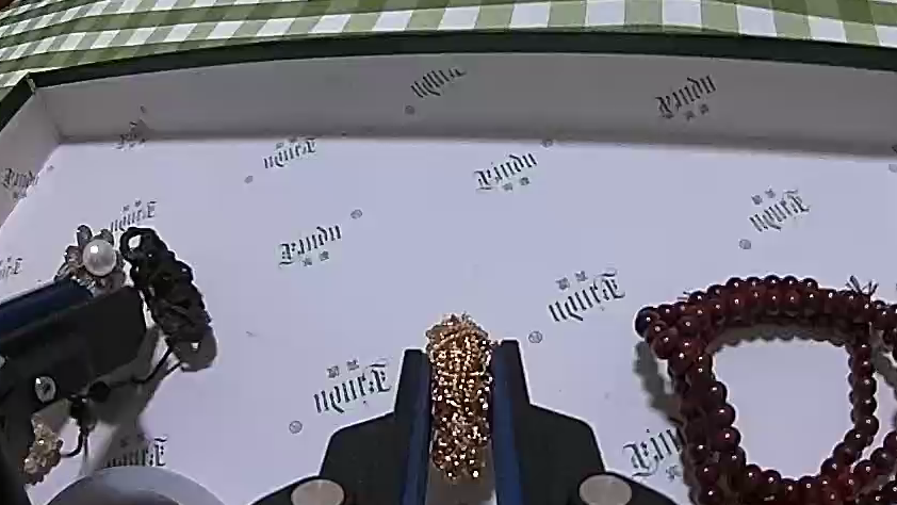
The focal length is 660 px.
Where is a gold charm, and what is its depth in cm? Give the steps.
Pixel: (457, 351)
Opposite edges: (460, 315), (460, 482)
Apparent span = 482 - 315 = 167 px
Actual span ≈ 3.3 cm
Distance = focal length × actual span / apparent span = 660 × 3.3 / 167 = 13.0 cm
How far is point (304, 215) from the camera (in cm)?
18.9
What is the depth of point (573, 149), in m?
0.19
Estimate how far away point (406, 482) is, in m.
0.09
